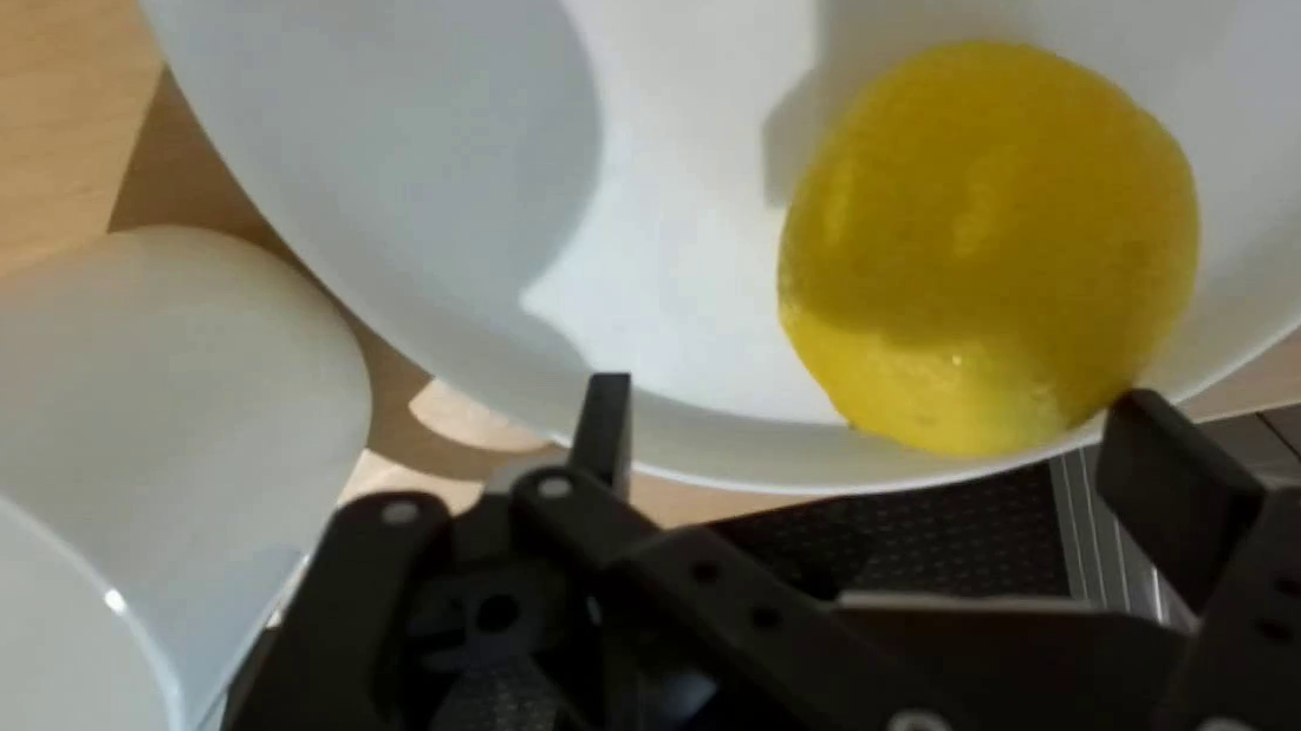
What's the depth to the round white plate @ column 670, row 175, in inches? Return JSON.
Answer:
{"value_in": 7.4}
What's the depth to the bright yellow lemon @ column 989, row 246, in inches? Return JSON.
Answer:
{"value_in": 5.6}
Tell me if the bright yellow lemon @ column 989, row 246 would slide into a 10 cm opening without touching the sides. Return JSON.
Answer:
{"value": true}
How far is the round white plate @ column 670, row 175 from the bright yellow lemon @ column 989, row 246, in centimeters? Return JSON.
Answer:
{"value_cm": 7.4}
